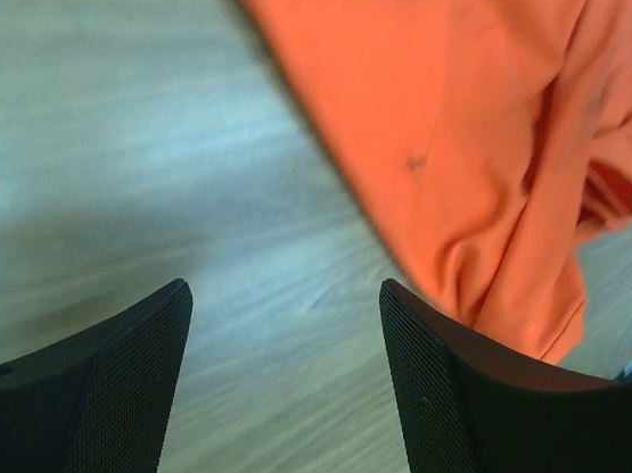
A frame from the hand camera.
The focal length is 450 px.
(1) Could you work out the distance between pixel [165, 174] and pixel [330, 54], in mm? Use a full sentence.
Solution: A straight line from pixel [165, 174] to pixel [330, 54] would be 103 mm long.
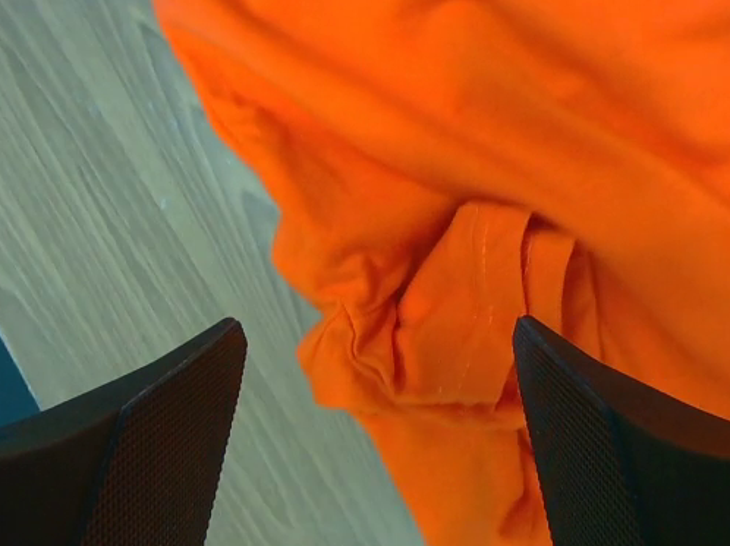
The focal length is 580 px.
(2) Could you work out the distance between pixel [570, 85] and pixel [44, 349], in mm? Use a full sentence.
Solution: A straight line from pixel [570, 85] to pixel [44, 349] would be 297 mm long.
